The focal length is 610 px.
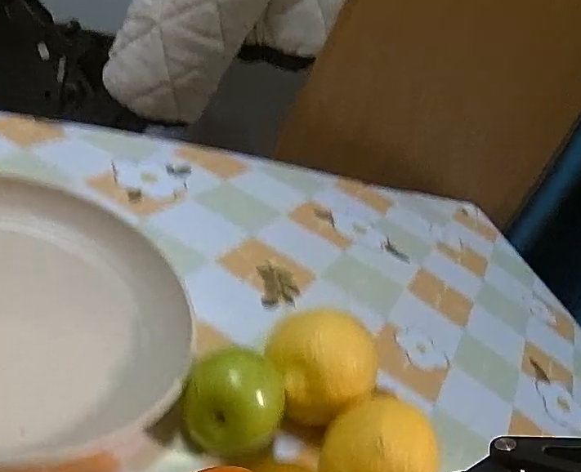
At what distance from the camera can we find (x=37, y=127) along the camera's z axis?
0.450 meters

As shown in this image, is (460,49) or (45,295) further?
(460,49)

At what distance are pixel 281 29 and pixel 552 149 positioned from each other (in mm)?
405

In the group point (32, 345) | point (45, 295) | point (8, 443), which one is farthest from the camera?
point (45, 295)

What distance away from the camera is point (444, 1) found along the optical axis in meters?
0.660

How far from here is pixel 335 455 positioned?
24.5cm

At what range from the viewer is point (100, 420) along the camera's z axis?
0.239 m

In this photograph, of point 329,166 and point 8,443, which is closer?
point 8,443

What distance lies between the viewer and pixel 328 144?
0.761 metres

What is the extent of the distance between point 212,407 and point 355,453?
0.063 metres

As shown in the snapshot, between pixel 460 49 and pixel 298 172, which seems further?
pixel 460 49

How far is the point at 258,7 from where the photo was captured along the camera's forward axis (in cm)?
81.4

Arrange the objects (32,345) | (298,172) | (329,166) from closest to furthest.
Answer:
1. (32,345)
2. (298,172)
3. (329,166)

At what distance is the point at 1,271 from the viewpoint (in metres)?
0.289

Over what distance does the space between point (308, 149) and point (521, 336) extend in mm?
373

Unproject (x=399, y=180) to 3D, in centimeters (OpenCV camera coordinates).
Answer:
(13.8, -7.4, 77.1)

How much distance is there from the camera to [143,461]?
0.241 metres

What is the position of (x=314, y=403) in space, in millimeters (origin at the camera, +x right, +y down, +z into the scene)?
(12, 77, 275)

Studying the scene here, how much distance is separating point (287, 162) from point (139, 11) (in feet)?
1.022

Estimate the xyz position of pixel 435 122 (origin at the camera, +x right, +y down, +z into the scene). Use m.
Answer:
(0.177, -0.144, 0.730)

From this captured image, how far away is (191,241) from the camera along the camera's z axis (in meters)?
0.400

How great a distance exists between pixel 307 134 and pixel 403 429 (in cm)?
55.1

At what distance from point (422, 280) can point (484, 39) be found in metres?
0.347
